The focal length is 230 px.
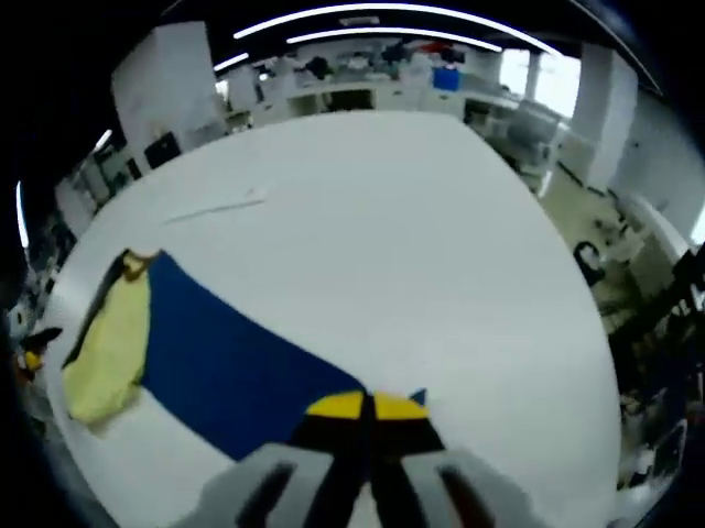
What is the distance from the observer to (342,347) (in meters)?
0.180

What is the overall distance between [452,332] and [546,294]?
129 millimetres

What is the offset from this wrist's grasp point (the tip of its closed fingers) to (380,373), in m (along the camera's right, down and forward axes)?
(0.002, 0.011, 0.038)

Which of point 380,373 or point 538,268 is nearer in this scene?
point 380,373

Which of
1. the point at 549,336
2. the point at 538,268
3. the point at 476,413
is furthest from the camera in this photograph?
the point at 538,268

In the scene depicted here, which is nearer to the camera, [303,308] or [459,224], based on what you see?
[303,308]

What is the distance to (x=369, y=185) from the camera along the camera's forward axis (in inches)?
12.57

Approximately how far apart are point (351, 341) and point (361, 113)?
792mm

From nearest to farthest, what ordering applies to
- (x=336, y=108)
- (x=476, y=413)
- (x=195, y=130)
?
(x=476, y=413)
(x=195, y=130)
(x=336, y=108)

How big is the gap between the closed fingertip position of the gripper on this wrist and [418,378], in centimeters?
4.7

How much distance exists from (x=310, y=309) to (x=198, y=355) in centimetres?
12.3

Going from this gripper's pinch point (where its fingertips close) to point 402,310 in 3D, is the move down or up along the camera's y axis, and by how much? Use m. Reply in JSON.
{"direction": "up", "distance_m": 0.034}

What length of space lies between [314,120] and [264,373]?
0.798 meters

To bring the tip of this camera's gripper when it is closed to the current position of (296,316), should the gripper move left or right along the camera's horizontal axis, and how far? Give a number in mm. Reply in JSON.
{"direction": "left", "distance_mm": 70}

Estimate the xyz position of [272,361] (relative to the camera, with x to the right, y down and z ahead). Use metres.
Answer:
(-0.074, 0.062, 0.173)

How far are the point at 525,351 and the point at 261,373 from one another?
0.227 metres

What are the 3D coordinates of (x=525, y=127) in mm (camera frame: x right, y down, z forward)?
(1506, -1475, 1346)

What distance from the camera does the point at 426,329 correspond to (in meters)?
0.184

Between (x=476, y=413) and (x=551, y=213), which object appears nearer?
(x=476, y=413)

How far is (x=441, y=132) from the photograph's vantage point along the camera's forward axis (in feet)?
1.606

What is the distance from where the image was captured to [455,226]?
0.846 ft

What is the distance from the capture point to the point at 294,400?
153 millimetres

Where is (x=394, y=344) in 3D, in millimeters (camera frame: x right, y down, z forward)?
(25, 47, 178)

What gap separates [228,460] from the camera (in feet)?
0.398

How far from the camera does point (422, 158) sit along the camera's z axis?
376 millimetres

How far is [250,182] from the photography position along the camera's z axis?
0.370m

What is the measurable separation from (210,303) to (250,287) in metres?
0.050
